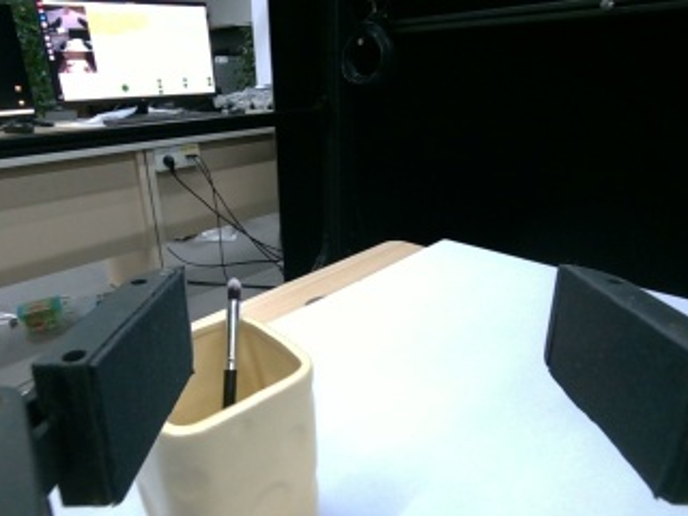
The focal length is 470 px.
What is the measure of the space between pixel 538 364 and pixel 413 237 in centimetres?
108.5

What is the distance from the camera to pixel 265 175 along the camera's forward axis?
1908mm

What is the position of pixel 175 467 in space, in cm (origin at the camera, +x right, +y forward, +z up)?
(-7.2, 19.6, -8.9)

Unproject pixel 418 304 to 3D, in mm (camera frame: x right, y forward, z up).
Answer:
(85, 539, -53)

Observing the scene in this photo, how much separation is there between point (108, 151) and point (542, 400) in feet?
4.77

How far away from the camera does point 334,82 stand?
1404 millimetres

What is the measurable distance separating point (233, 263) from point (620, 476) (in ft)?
6.86

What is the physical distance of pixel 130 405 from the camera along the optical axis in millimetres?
72

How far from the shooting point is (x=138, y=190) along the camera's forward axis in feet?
5.19

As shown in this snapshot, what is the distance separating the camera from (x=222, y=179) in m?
1.78

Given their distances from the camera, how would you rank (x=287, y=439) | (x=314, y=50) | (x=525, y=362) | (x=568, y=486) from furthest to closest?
(x=314, y=50) > (x=525, y=362) > (x=568, y=486) > (x=287, y=439)

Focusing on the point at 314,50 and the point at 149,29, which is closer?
the point at 314,50

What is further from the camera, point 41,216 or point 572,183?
point 41,216

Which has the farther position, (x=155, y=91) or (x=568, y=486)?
(x=155, y=91)

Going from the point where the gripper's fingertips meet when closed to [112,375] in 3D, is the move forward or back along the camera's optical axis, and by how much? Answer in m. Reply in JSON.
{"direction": "back", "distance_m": 0.047}

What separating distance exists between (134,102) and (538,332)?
1778 mm

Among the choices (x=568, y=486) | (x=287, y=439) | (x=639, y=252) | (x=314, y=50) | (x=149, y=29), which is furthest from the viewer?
(x=149, y=29)

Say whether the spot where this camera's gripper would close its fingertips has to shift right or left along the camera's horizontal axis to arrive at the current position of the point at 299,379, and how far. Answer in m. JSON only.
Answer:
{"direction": "left", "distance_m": 0.028}

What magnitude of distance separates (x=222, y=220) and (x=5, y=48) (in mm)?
910

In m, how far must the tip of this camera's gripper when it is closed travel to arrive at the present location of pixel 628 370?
0.06

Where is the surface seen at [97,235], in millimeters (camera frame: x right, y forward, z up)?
(-821, 1533, 76)

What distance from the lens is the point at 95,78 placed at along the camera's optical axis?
66.52 inches

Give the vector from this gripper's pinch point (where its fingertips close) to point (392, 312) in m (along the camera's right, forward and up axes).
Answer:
(0.046, 0.403, -0.053)

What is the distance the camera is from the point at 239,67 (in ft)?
13.18

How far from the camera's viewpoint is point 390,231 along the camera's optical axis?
1552 mm

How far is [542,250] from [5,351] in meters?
1.82

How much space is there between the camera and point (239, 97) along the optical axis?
77.34 inches
